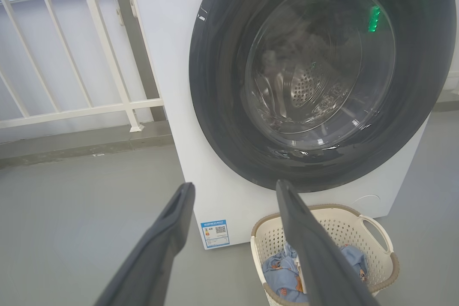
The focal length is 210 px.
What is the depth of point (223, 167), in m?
0.45
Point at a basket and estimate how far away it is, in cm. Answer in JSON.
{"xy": [341, 220], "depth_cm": 53.8}
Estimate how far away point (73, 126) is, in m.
1.08
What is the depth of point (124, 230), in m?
0.68
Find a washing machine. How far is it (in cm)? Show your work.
Location: (301, 80)
Edge pixels: (169, 124), (425, 124)
Size in pixels = 425 - 169 = 256 px
True size ≈ 50.3 cm
Depth = focal length * true size / size in pixels = 210 * 50.3 / 256 = 41.3 cm
